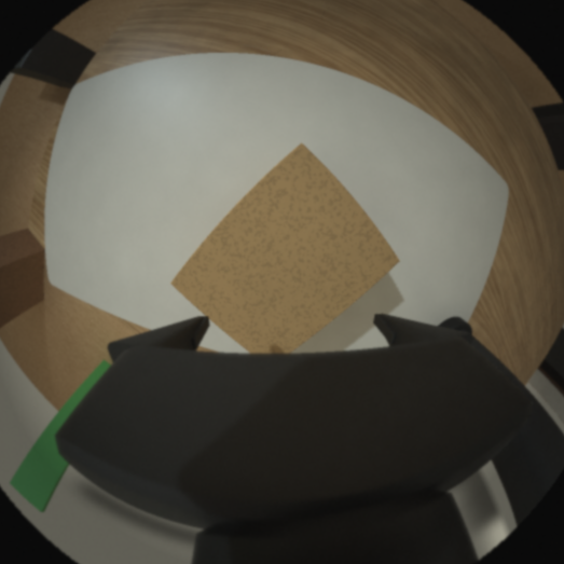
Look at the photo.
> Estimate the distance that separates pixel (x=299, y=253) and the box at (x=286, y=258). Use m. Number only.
0.009
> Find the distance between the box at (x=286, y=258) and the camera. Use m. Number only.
0.142
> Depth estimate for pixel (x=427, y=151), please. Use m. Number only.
0.156
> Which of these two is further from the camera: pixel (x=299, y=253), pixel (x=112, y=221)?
pixel (x=112, y=221)
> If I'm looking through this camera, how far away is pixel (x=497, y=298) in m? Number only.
0.213
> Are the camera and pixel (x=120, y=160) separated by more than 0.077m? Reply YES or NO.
YES
